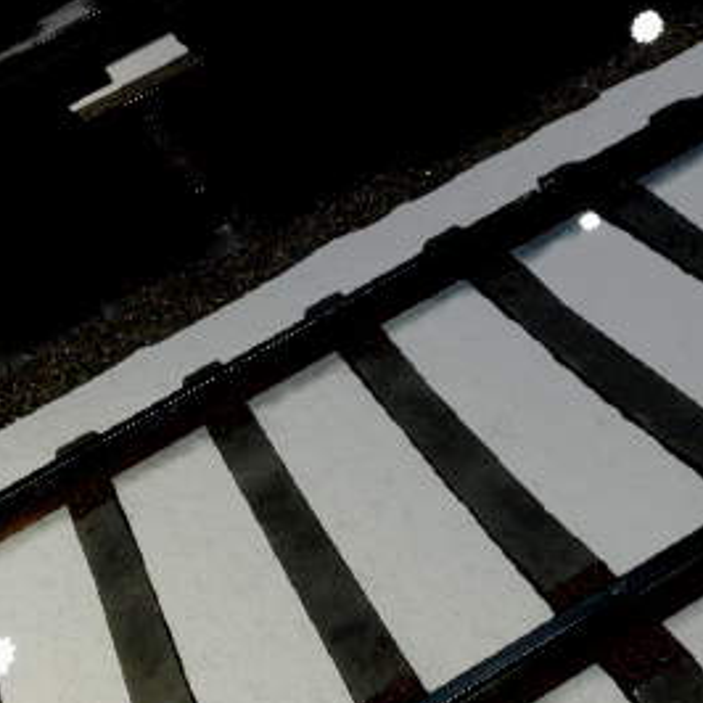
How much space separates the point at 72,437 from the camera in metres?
4.63

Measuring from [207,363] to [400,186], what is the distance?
5.99ft

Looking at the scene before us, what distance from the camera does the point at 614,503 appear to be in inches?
126

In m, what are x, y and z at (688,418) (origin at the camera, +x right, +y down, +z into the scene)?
(1.33, 0.29, 3.36)

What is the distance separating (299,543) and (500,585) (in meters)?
0.87

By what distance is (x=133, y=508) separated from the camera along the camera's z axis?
13.0 feet

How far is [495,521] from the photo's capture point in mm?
3252

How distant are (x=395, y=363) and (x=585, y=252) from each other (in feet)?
3.77

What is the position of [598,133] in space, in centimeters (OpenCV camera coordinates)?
(147, -125, 530)

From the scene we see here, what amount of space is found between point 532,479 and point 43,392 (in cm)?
317

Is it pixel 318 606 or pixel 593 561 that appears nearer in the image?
pixel 593 561

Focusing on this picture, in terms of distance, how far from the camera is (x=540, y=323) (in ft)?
13.3

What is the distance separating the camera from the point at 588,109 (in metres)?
5.70

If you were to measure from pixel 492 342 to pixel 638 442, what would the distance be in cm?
94

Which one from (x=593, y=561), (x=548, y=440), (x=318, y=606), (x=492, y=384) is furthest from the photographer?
(x=492, y=384)

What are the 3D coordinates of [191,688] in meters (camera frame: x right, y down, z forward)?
(-0.62, 1.32, 3.12)

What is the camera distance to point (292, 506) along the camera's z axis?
3637 millimetres

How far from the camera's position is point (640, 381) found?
358cm

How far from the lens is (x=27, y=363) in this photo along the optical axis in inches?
211

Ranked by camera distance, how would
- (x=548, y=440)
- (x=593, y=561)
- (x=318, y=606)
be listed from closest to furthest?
(x=593, y=561) < (x=318, y=606) < (x=548, y=440)

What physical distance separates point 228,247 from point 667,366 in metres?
3.00

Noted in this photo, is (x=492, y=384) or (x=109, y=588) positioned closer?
(x=109, y=588)
